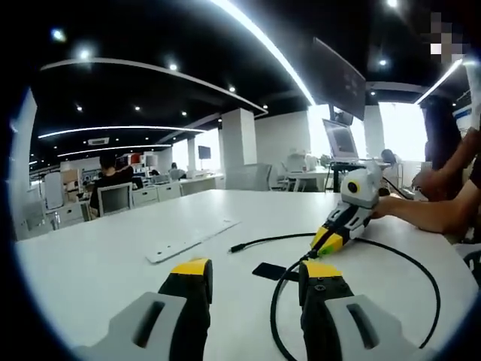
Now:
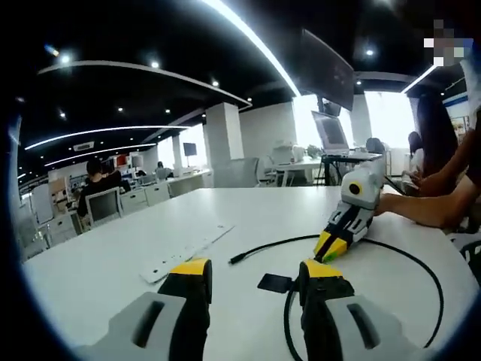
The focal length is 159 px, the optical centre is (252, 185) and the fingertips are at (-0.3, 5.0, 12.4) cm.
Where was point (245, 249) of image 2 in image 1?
[246, 241]
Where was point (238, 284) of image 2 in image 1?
[235, 270]
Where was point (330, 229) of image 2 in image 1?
[328, 226]
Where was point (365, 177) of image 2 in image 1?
[363, 177]
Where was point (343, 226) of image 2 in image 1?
[341, 223]
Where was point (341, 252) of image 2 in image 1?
[338, 248]
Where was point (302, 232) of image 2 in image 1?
[303, 230]
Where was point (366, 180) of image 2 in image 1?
[364, 180]
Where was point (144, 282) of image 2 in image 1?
[148, 262]
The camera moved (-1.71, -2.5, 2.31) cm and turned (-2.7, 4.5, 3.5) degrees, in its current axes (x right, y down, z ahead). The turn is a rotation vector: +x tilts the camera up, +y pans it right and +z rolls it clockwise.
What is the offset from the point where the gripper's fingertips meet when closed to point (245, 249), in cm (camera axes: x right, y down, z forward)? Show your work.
In image 1: (246, 241)
Lens distortion: too large to triangulate
Depth by eye ≈ 31.0 cm
Right of the camera ≈ -1.4 cm
Down from the camera ≈ 13.1 cm
From the fingertips = (right, down, depth) - fingertips = (-1.4, 13.1, 31.0) - (-0.3, 5.0, 12.4) = (-1.1, 8.1, 18.6) cm
Is that point where the fingertips would close? no
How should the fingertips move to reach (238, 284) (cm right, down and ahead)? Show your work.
In image 1: (235, 270)
Lens distortion: too large to triangulate
Depth by eye ≈ 21.1 cm
Right of the camera ≈ -2.1 cm
Down from the camera ≈ 15.2 cm
From the fingertips = (right, down, depth) - fingertips = (-2.1, 15.2, 21.1) - (-0.3, 5.0, 12.4) = (-1.8, 10.2, 8.7) cm
Is that point where the fingertips would close? no
